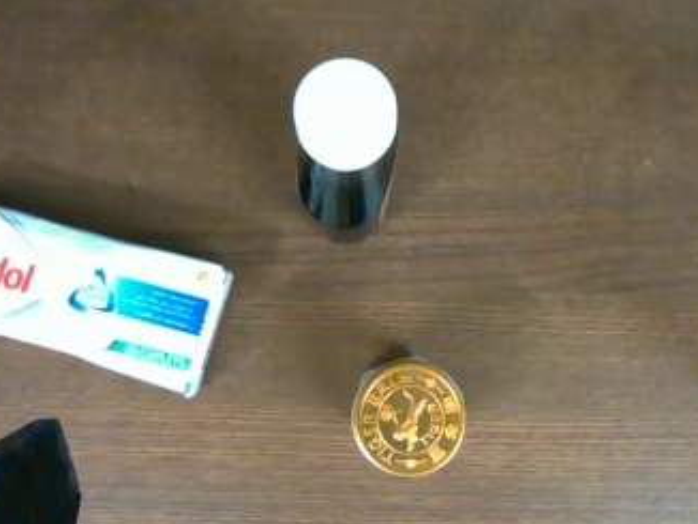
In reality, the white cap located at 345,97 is 30mm wide.
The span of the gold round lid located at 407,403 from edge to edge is 40mm.
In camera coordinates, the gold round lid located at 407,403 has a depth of 243mm.
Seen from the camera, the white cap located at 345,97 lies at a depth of 201mm.
